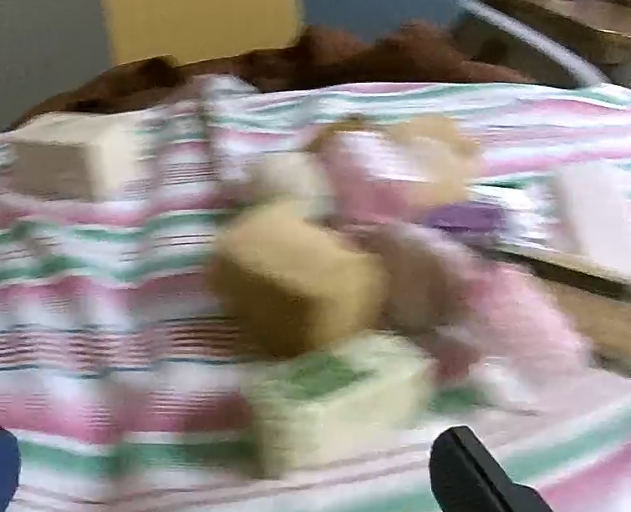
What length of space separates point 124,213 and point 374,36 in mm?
812

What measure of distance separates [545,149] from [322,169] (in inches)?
10.20

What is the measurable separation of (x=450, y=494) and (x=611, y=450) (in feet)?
0.549

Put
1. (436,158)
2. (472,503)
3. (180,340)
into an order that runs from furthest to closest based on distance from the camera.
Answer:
1. (436,158)
2. (180,340)
3. (472,503)

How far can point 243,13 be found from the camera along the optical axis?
0.931m

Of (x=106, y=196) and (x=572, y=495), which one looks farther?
(x=106, y=196)

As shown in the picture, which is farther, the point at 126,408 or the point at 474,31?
the point at 474,31

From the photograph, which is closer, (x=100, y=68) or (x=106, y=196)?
(x=106, y=196)

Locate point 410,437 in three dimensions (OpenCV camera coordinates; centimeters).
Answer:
(4.4, 7.9, 21.6)

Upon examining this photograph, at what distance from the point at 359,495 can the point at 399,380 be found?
5.0 centimetres

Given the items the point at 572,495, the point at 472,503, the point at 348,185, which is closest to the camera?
the point at 472,503

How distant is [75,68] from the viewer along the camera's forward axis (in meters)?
0.917

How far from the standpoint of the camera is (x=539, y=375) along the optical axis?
0.801 feet

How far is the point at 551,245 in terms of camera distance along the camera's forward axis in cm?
30.7

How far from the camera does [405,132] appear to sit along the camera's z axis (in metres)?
0.397

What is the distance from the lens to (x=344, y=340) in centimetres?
23.7

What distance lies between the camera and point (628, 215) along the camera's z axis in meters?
0.288

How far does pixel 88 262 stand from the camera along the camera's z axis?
30.2 cm

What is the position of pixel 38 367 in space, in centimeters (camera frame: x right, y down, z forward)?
(-14.5, 5.9, 23.9)

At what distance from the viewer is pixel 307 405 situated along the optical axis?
0.186 metres

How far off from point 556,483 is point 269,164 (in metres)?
0.247

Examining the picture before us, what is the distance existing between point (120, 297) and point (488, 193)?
277 millimetres

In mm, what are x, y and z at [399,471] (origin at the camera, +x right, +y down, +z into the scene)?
(38, 89, 202)
